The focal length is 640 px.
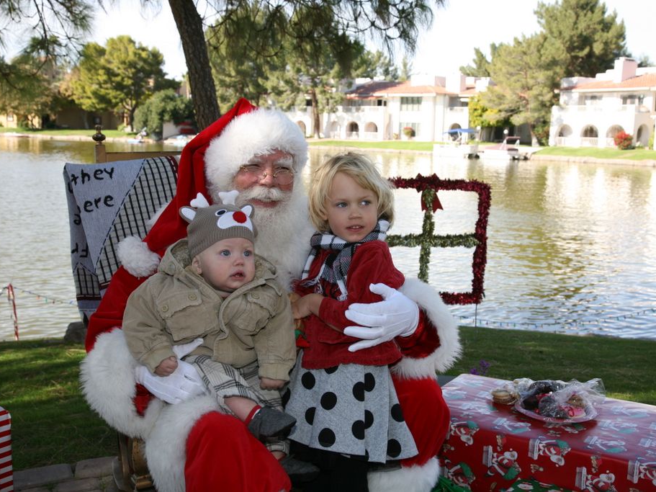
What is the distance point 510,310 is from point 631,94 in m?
39.1

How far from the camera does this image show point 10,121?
2587 inches

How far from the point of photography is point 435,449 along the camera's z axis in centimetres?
255

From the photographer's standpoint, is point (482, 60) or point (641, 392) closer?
point (641, 392)

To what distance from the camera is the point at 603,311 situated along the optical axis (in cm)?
885

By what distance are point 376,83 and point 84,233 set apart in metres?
53.6

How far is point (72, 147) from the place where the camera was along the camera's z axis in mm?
39468

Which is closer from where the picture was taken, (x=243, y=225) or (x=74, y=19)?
(x=243, y=225)

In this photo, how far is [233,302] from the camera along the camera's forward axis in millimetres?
2411

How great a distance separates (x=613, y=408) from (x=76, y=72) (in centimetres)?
627

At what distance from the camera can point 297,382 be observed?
254cm

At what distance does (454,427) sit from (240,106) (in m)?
1.82

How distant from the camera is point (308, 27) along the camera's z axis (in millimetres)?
6851

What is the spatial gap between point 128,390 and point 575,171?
3043 cm

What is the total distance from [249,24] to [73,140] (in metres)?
45.5

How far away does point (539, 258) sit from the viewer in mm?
12133

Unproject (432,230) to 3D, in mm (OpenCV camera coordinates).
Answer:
(1169, -169, 7186)

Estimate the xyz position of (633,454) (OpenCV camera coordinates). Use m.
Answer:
(1.15, 0.79, 2.41)

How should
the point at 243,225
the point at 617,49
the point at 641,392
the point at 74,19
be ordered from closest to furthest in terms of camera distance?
the point at 243,225
the point at 641,392
the point at 74,19
the point at 617,49

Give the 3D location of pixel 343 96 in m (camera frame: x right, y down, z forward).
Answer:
(1.09, -10.73, 46.30)

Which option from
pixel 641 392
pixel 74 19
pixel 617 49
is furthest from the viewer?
pixel 617 49

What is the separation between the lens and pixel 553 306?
9.02 meters

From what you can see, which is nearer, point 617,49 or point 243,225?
point 243,225
